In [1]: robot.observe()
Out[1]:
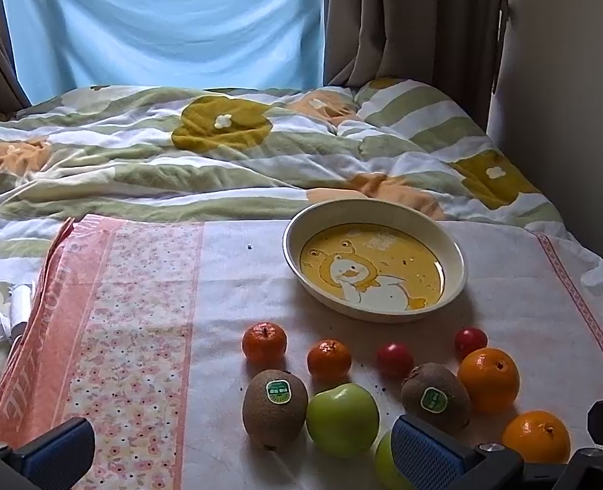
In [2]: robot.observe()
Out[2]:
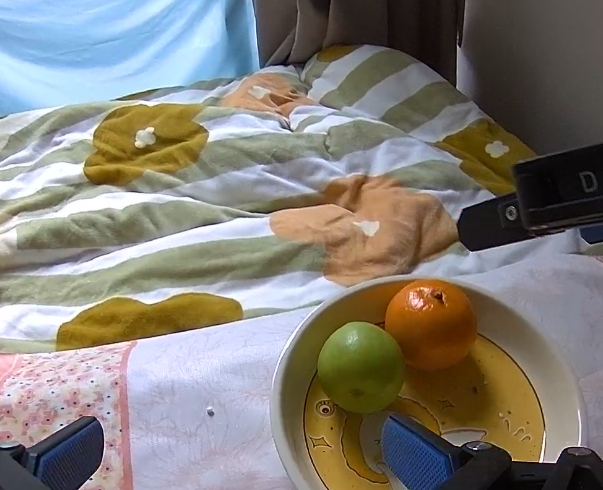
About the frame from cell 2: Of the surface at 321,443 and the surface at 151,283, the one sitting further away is the surface at 151,283.
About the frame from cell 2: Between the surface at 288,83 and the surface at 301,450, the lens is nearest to the surface at 301,450.
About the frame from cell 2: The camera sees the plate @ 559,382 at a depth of 261 millimeters.
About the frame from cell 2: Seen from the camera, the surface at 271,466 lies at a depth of 251 millimeters.
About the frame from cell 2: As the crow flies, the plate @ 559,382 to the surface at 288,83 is 1026 millimeters.
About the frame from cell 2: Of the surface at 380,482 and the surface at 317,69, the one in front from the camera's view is the surface at 380,482.
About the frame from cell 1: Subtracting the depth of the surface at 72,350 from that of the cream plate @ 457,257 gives 106 millimeters.
